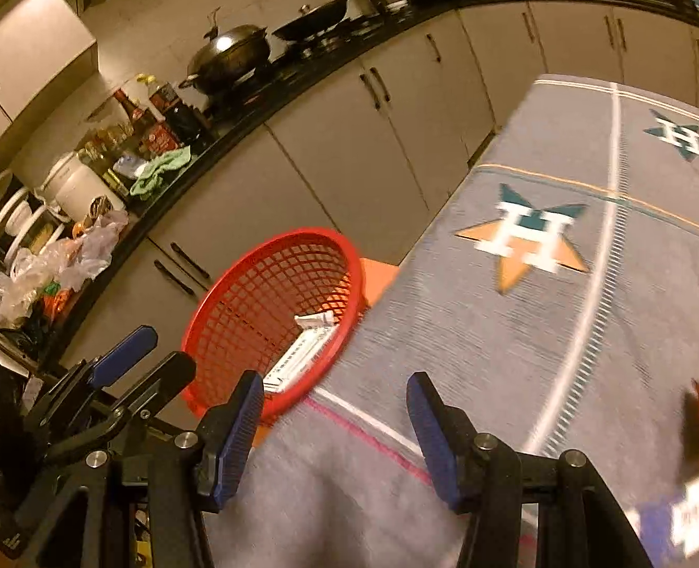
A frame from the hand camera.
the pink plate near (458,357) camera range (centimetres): Can't see any pink plate.
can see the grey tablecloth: Yes.
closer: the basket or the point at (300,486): point at (300,486)
